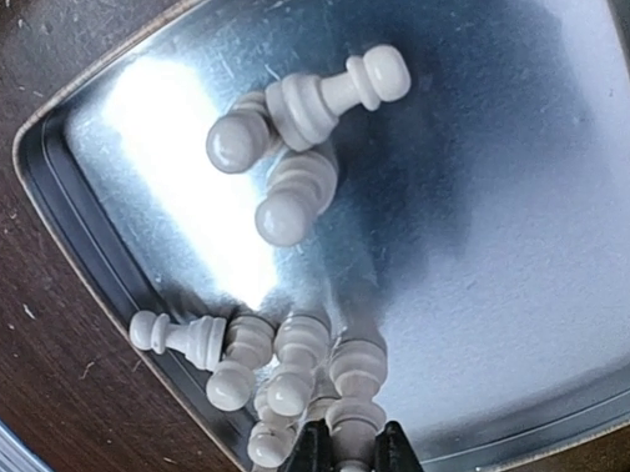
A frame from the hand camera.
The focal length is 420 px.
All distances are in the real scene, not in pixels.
Input: How much distance lies between point (186,249) and point (479,280), point to point?
Output: 81 mm.
Input: Which of point (1,356) or point (623,261) is the shorter distance from the camera?
Output: Point (623,261).
Input: What's the distance to point (255,152) from the camera position?
Output: 74 mm.
Input: depth from camera for point (361,255)
Output: 109 mm.
Input: For this image, determine the depth of point (479,280).
Output: 108 mm.
Input: Let me know the depth of point (186,249).
Output: 115 mm.
Input: i need the depth for point (301,311)
Output: 120 mm.
